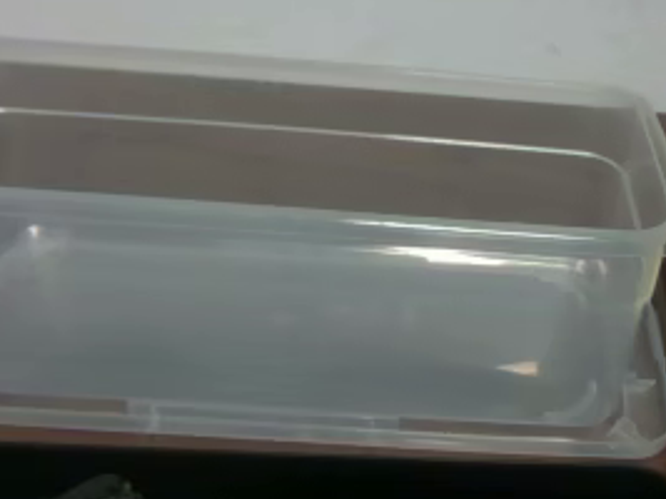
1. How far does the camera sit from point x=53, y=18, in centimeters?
63.4 cm.
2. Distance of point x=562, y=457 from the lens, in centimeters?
30.4 cm.
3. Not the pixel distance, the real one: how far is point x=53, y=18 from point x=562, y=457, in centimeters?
49.9 cm.
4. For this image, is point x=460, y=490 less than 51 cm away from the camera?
Yes.
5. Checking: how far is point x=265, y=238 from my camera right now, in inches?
11.0 in.
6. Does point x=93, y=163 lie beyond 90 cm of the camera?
No.
